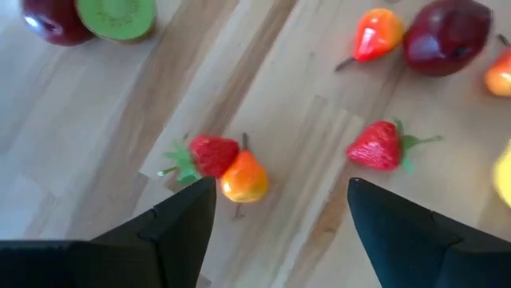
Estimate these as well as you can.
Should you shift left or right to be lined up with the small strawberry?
Left, no doubt.
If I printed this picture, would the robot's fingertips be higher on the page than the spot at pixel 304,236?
Yes.
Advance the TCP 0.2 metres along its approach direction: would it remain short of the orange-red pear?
no
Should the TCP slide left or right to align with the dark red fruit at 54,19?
Should be left.
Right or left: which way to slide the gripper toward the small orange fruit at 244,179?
Left, judging by the image.
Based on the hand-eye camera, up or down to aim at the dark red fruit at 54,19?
Up.
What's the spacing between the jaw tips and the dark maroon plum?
0.141 metres in a straight line.
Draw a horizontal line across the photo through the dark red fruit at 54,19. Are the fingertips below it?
Yes.
